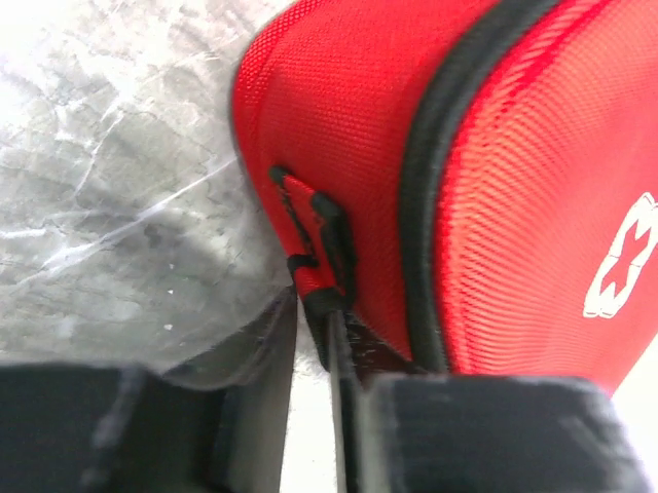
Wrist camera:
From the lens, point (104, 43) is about 108 mm away.
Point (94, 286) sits 132 mm from the camera.
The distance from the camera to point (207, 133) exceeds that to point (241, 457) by 71 mm.
